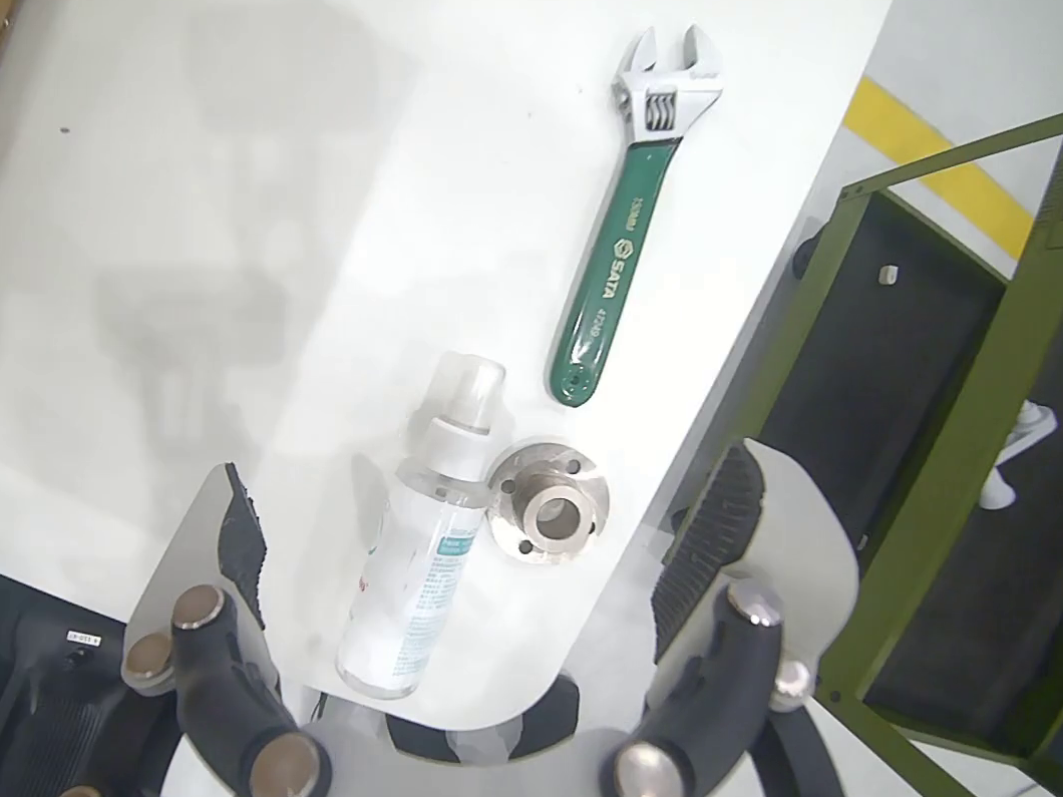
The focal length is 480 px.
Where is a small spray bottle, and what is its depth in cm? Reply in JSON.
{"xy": [435, 508], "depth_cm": 17.8}
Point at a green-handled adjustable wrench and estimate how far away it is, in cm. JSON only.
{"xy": [658, 103], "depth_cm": 18.1}
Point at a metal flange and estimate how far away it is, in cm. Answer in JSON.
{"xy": [551, 500], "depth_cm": 19.8}
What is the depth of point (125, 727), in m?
0.073
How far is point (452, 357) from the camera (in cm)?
20.5
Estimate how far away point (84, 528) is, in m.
0.207
